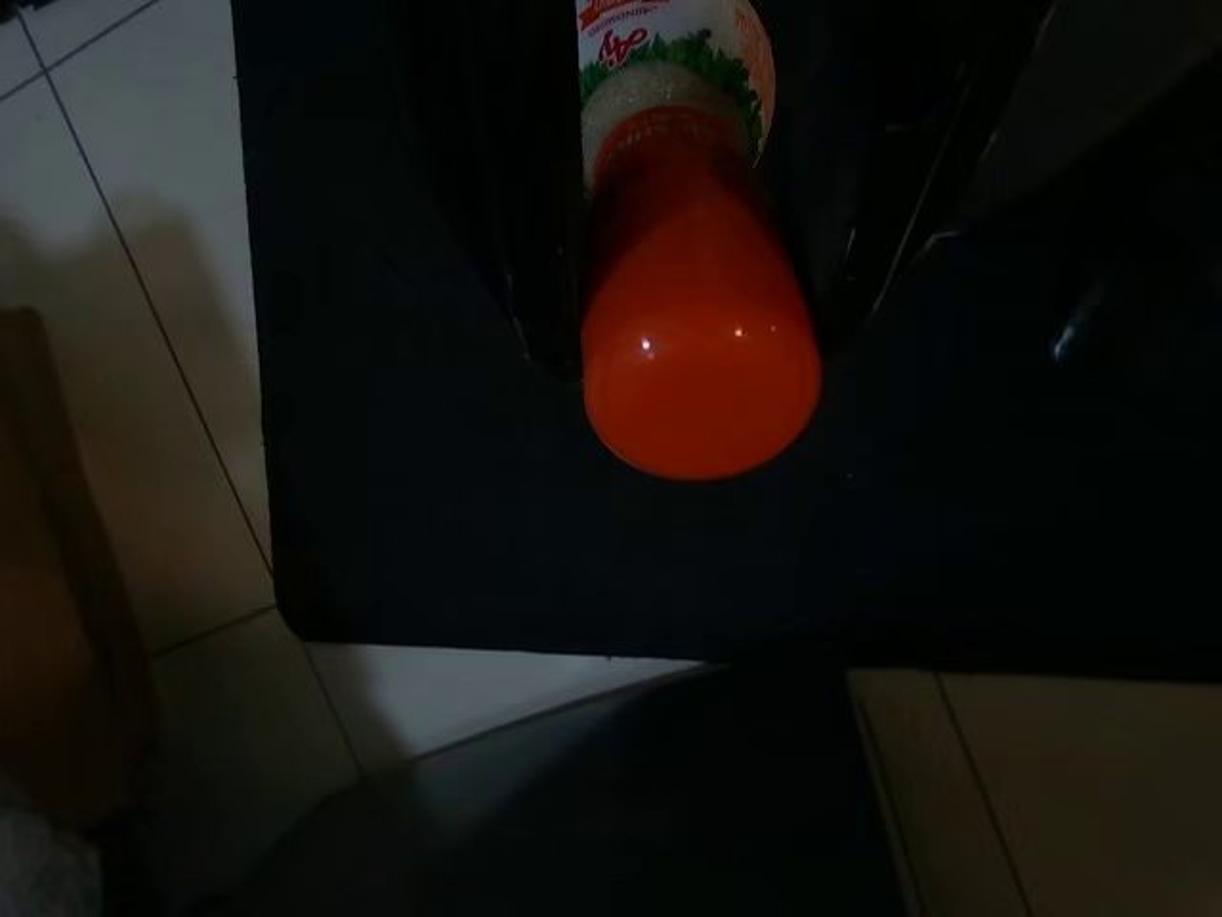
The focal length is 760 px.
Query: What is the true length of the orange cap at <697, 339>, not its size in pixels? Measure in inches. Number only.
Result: 1.8
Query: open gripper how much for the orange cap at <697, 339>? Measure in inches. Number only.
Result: 0.8
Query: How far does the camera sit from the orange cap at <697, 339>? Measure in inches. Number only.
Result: 2.8
